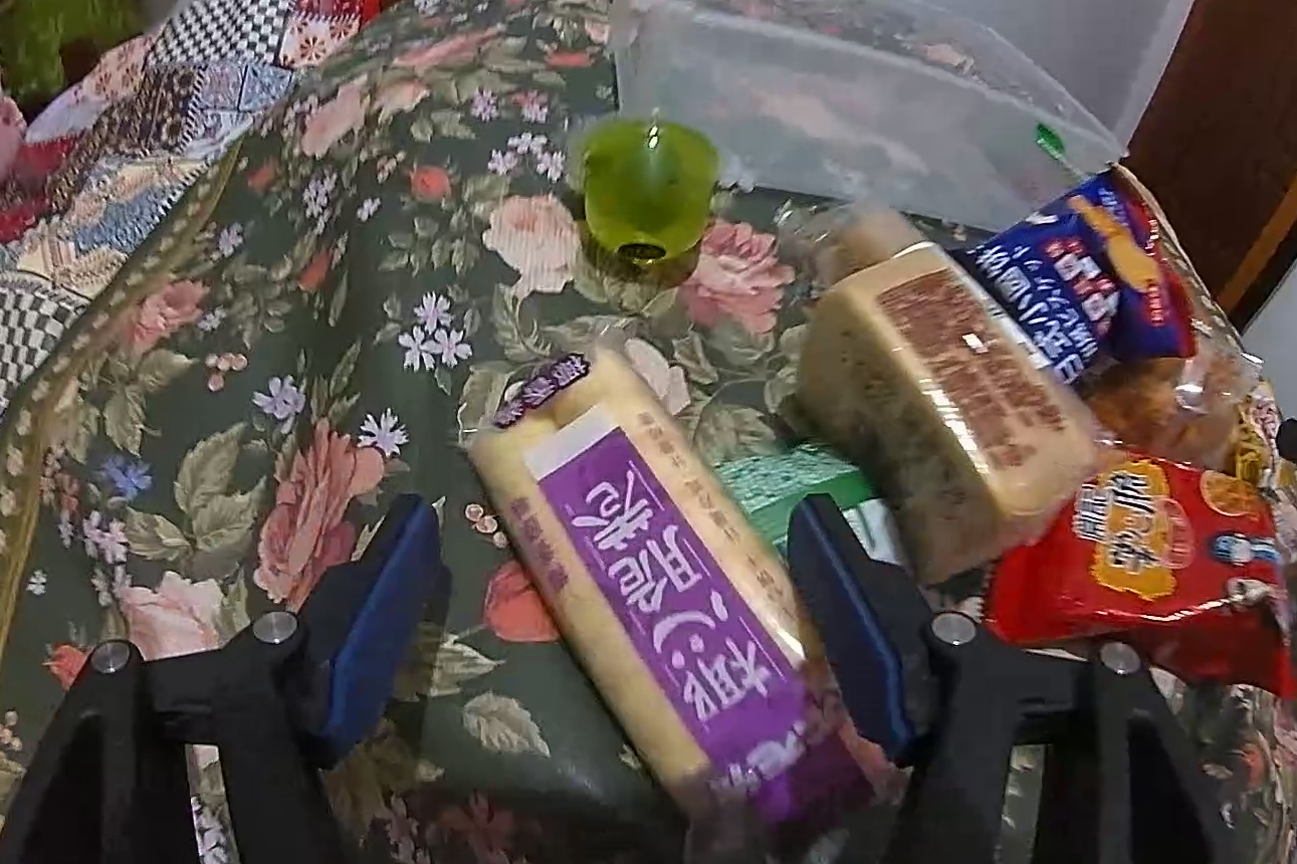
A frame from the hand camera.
> What's the distance to the green jelly cup from the camera position (inches)? Just the number.
7.8
> Tell me how far into the scene the floral bedspread located at column 300, row 351 sits, measured from the camera. (in inches) Just the number.
8.2
> Would the green jelly cup make it through a 1 in-wide passage?
No.
> How far would I have to move to get from the green jelly cup located at column 646, row 174 to the floral bedspread located at column 300, row 351 in a straight line (inches)? Just the number.
5.5
